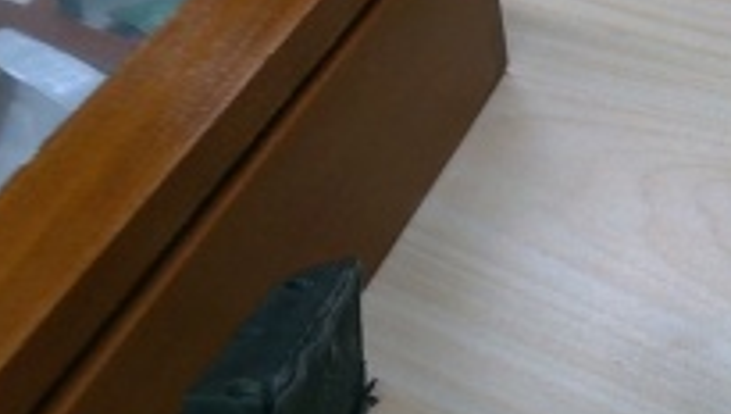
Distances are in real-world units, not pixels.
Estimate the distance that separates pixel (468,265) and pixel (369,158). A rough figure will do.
Approx. 3 centimetres.
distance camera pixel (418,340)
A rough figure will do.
Approx. 16 centimetres.
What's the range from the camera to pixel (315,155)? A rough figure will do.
Approx. 14 centimetres.
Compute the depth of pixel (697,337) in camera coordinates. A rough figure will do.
Approx. 14 centimetres.
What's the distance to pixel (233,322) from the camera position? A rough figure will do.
Approx. 13 centimetres.
